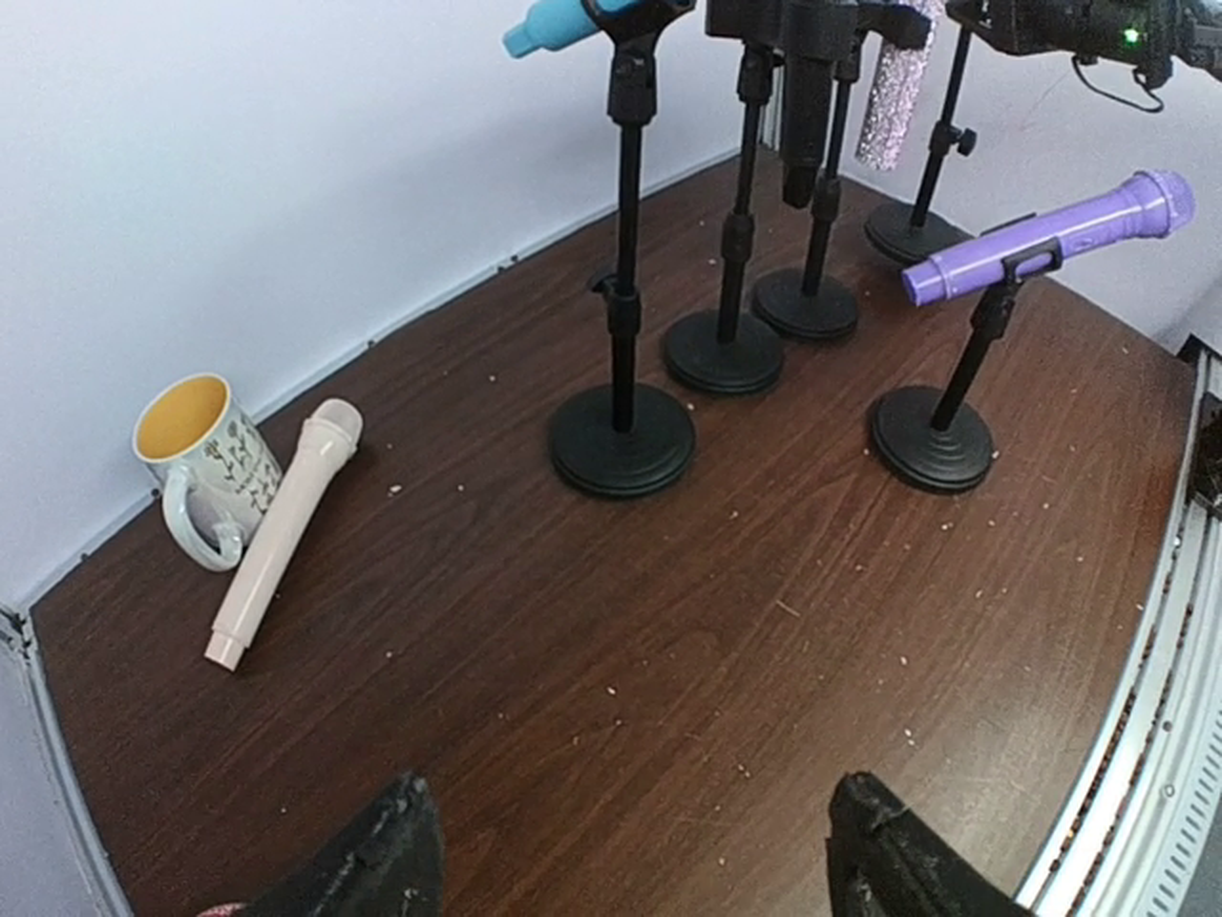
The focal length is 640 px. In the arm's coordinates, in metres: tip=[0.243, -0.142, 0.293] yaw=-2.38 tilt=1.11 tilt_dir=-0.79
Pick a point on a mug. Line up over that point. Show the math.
Mug: pixel (218, 463)
Where the gripper would land: (650, 892)
Error right in the picture ≈ -0.296 m
Error up in the picture ≈ 0.236 m
Picture right, in the arm's axes = (cos(yaw), sin(yaw)) = (cos(-2.38), sin(-2.38)) = (-0.724, -0.690)
Picture up, in the arm's axes = (-sin(yaw), cos(yaw)) = (0.690, -0.724)
Move = error right × picture right + error up × picture up = -0.296 × (-0.724, -0.690) + 0.236 × (0.690, -0.724) = (0.377, 0.033) m
New position = tip + move = (0.243, -0.142) + (0.377, 0.033) = (0.620, -0.109) m
Length of the move = √(0.377² + 0.033²) = 0.378 m
Lined up to begin with (within 0.02 m)? 0.378 ≥ 0.02, so no
